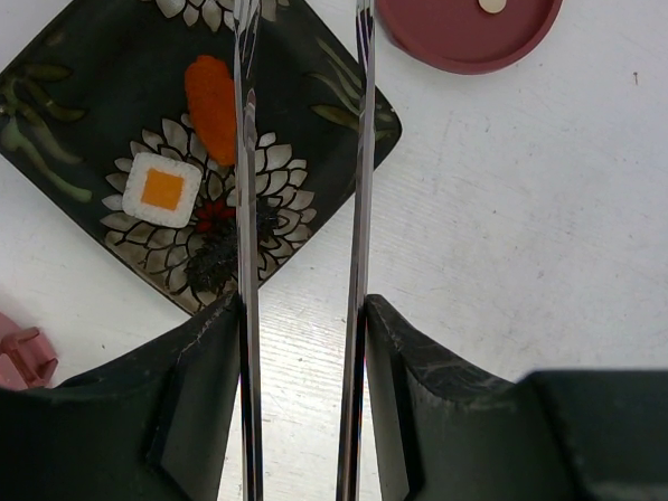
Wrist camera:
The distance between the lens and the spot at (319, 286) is 32.4 centimeters.
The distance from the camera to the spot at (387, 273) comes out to 33.6 centimeters.
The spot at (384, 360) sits 10.1 centimeters from the camera.
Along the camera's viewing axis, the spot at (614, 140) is 36.8 centimeters out.
